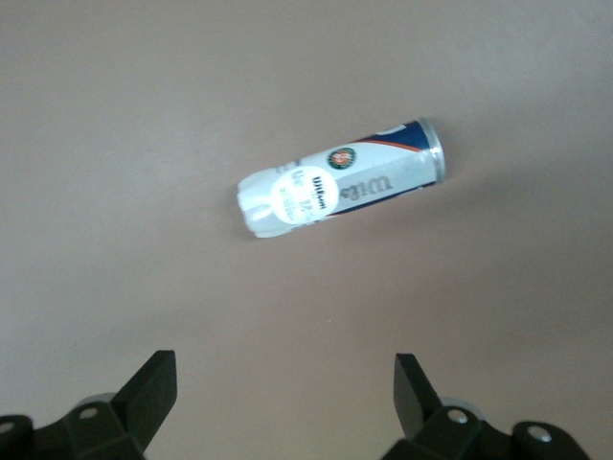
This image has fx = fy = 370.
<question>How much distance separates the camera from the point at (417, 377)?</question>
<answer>130 millimetres</answer>
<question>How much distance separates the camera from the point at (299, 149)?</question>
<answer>446 millimetres</answer>
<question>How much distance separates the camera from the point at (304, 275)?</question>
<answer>482 millimetres</answer>
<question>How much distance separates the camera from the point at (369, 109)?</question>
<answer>433 millimetres</answer>
